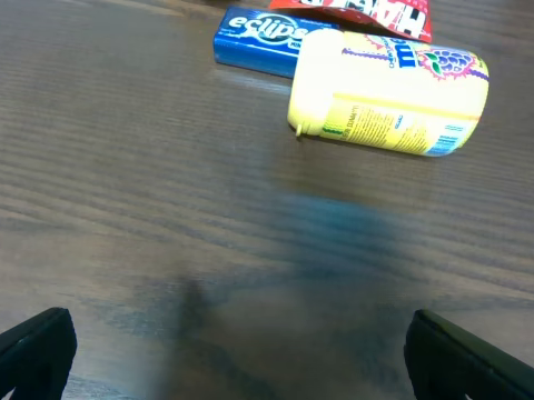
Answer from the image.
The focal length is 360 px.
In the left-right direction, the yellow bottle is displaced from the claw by 73 millimetres to the right.
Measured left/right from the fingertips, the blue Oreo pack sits 13 millimetres to the right.
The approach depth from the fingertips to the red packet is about 206 millimetres.
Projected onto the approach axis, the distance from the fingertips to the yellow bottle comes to 108 millimetres.
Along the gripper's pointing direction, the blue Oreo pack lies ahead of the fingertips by 181 millimetres.
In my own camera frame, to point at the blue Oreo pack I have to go up.
